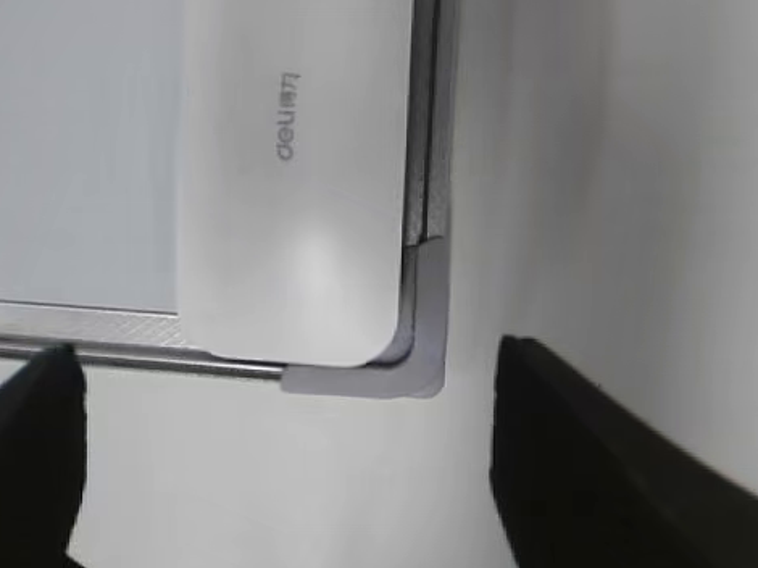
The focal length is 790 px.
Determine if the end effector, advanced 0.044m along its pointing direction, would still be short of the grey corner cap at (418, 339). Write 1 for yes and 0 for no.
1
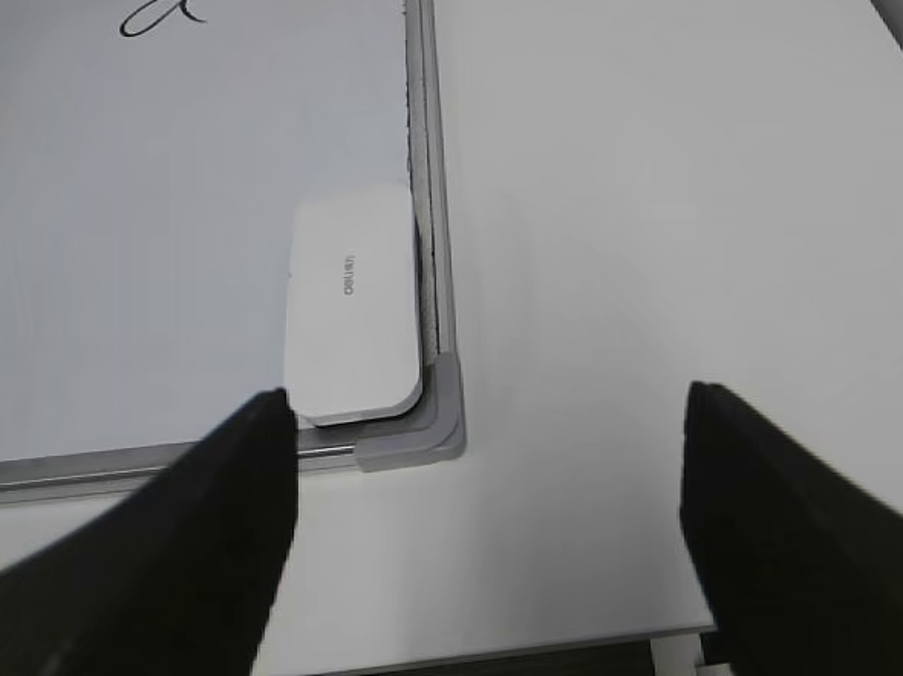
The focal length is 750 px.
Determine if the end effector, advanced 0.1m along its pointing direction, would still be short of the eraser at (355, 309). Write 1 for yes and 0 for no.
1
